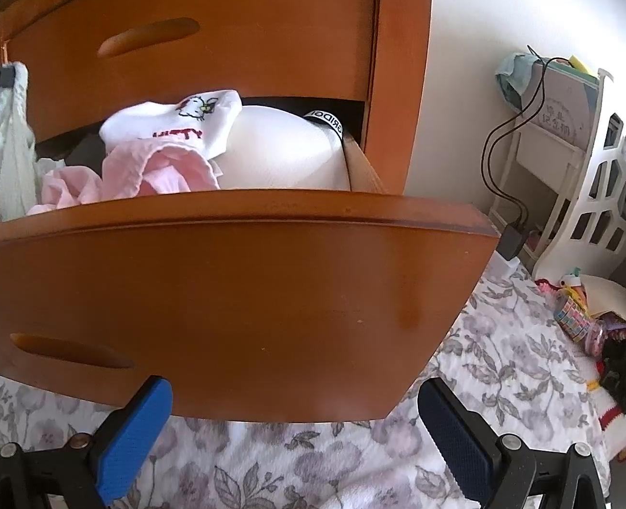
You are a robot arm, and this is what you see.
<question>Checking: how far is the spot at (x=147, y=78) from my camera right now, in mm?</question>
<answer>196</answer>
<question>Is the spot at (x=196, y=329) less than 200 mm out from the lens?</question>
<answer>Yes.</answer>
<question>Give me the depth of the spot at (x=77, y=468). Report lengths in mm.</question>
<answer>40</answer>
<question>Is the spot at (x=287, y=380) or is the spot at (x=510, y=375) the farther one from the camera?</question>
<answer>spot at (x=510, y=375)</answer>
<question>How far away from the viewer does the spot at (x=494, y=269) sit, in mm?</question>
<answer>493</answer>
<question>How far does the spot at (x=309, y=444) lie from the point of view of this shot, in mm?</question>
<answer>249</answer>
